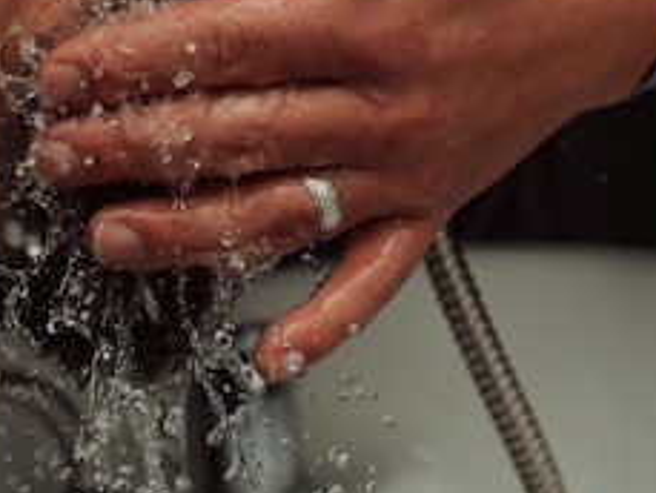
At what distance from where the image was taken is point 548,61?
702 mm

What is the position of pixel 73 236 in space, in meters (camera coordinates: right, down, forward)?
(-0.09, 0.00, 0.66)

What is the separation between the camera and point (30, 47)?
62cm

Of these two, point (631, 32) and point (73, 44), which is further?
point (631, 32)

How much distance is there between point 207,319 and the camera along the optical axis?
73 cm

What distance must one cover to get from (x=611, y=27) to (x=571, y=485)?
34 cm

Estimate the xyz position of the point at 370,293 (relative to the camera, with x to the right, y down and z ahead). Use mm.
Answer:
(16, 18, 684)

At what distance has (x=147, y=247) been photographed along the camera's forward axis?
24.7 inches

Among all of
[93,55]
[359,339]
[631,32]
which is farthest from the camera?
[359,339]

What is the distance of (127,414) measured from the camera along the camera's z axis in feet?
2.62

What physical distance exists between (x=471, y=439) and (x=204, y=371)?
251 millimetres

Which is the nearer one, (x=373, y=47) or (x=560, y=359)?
(x=373, y=47)

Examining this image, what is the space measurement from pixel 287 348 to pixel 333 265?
8 centimetres

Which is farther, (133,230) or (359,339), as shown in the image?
(359,339)

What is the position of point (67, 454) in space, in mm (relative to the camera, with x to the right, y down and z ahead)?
(-120, 95, 842)

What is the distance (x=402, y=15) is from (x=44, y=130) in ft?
0.43

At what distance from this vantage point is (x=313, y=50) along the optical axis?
62 centimetres

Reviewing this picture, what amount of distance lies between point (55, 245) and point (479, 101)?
0.17 m

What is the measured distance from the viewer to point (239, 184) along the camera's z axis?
2.12 feet

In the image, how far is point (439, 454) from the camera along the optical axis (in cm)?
99

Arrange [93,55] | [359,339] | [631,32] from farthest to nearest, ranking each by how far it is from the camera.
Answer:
[359,339], [631,32], [93,55]

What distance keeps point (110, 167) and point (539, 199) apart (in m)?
0.48

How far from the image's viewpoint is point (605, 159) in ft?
3.46
